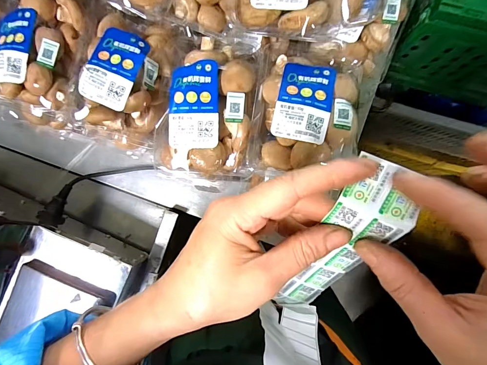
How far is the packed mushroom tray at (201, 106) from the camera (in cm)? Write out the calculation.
Edges: (215, 37), (193, 176)
Real span ≈ 17.2 cm
Span in the image = √((215 - 193)² + (176 - 37)²) = 141 px
Focal length ≈ 300 px
Depth = focal length × real span / span in the image = 300 × 17.2 / 141 = 36.6 cm
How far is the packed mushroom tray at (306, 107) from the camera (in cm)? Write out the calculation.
Edges: (272, 38), (272, 175)
Real span ≈ 15.9 cm
Span in the image = 175 - 38 = 137 px
Depth = focal length × real span / span in the image = 300 × 15.9 / 137 = 34.8 cm
